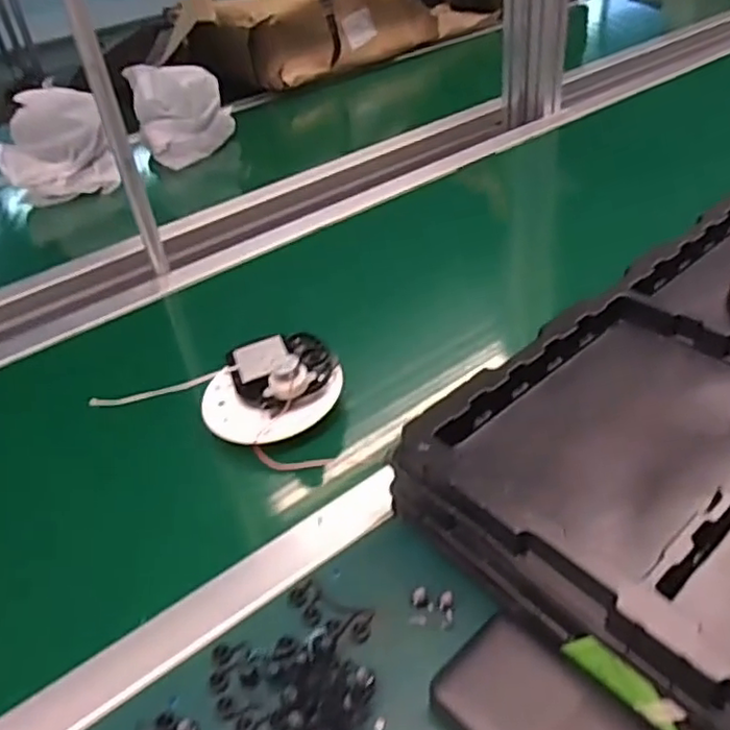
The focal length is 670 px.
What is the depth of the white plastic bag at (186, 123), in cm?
113.2
